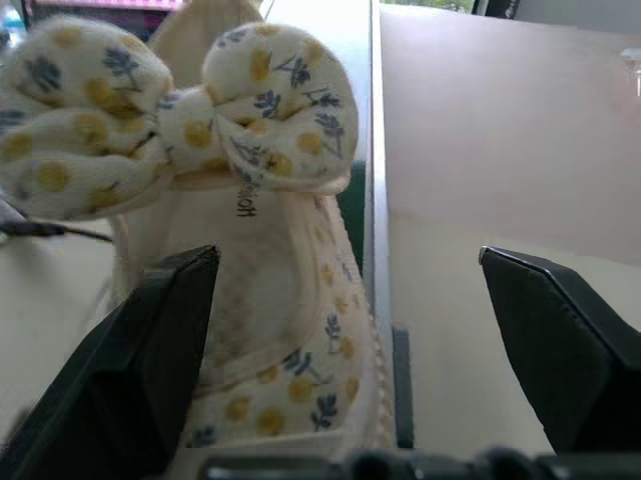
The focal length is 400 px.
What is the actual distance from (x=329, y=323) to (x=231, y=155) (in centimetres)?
4.6

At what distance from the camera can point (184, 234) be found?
11.6 cm

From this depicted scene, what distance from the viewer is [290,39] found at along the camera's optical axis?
86mm

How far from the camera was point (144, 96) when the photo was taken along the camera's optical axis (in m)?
0.086

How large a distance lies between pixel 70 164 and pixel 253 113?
0.038 m

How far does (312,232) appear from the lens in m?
0.113

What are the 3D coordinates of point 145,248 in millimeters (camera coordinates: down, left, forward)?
(2, 49, 111)

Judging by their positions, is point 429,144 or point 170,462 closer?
point 170,462

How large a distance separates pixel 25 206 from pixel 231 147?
42 millimetres

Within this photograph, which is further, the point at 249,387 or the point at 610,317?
the point at 249,387

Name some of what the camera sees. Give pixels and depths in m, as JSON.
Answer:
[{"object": "cream shoe", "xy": [251, 251], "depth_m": 0.116}]

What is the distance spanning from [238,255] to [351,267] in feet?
0.109

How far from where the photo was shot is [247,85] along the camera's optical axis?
0.085 metres

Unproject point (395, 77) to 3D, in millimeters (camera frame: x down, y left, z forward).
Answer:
(-138, -63, 330)

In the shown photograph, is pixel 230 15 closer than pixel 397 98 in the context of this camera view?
Yes

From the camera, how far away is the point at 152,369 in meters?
0.064

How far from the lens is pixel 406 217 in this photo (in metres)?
0.227

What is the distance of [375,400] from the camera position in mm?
90
